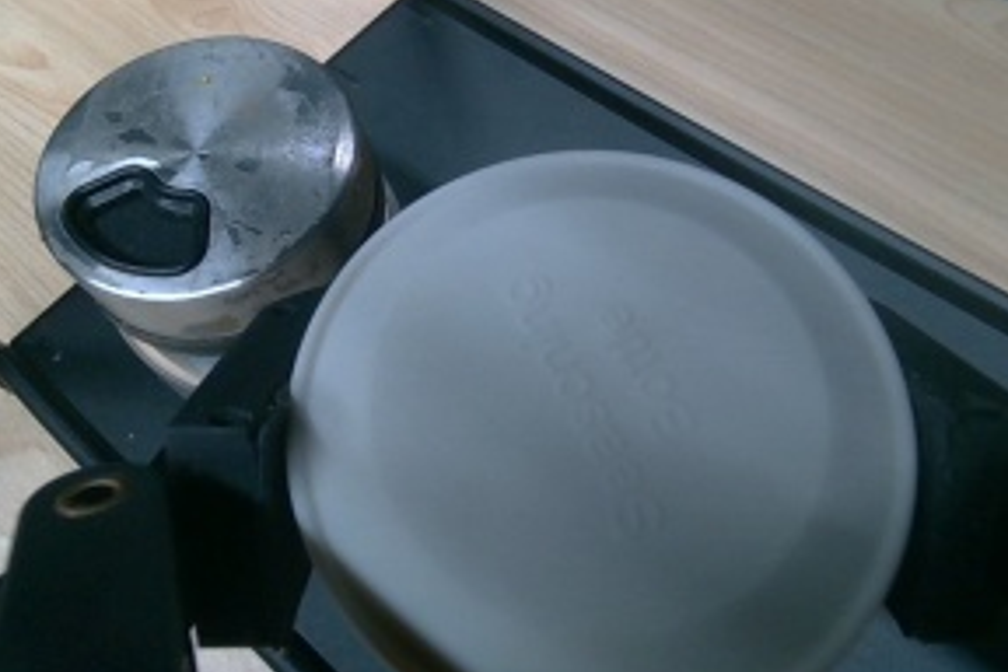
Q: If the picture were reflected across its vertical centre line, is the metal shaker lid seen at 204,190 then to the left or right of the white lid seen at 603,435?
A: right
Q: Does the white lid seen at 603,435 fail to be nearer the lens than the metal shaker lid seen at 204,190?
A: no
Q: If you removed whichever of the metal shaker lid seen at 204,190 or the white lid seen at 603,435 is further right in the image, which would remain?
A: the metal shaker lid
Q: Moving your eyes downward from the top of the picture, which do you hit first: the white lid seen at 603,435 or the metal shaker lid seen at 204,190?
A: the metal shaker lid
